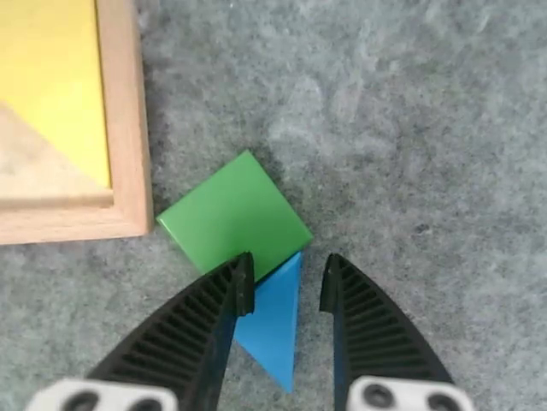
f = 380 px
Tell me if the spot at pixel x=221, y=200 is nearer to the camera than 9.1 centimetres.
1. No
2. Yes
1
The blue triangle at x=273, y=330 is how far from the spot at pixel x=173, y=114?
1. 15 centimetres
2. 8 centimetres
2
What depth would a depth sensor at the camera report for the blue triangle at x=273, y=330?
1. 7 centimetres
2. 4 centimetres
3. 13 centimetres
3
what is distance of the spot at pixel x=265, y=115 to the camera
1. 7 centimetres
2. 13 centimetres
2
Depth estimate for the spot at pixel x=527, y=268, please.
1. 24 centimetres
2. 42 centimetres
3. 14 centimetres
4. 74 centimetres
3
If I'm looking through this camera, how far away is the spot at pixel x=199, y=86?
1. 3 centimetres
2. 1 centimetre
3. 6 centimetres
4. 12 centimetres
4
